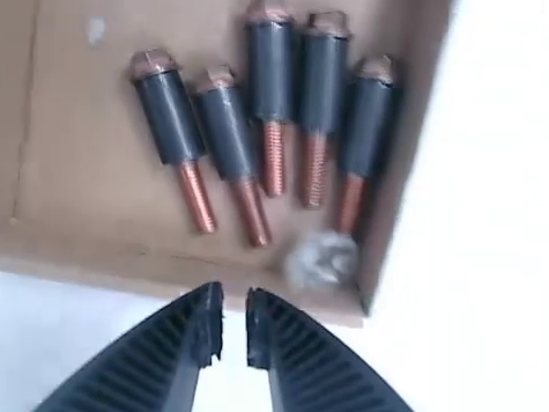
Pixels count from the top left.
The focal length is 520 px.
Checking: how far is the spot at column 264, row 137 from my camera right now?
Roughly 19.8 centimeters from the viewpoint.

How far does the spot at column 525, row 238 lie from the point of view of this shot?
About 21.3 centimeters from the camera.

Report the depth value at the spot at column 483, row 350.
The spot at column 483, row 350 sits about 22.3 centimeters away.

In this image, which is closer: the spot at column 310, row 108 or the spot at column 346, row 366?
The spot at column 346, row 366 is closest.

